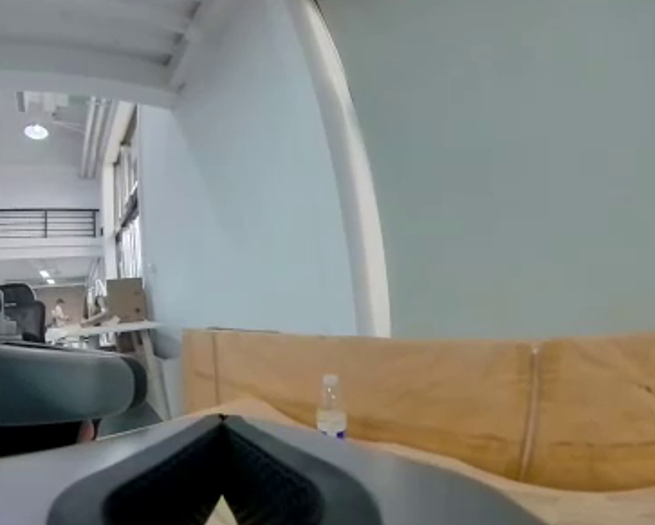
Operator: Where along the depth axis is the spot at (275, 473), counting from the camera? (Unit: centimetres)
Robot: That's 6.9 cm.
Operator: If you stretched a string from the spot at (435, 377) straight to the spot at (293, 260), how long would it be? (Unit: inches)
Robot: approx 24.2 in
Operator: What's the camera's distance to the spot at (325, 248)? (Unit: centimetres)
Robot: The spot at (325, 248) sits about 92.6 cm away.
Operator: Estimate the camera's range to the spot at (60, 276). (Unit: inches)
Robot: 173.1 in.
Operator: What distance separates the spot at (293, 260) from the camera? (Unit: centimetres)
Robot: 102.5 cm from the camera.
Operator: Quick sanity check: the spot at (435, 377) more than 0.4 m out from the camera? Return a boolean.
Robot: True
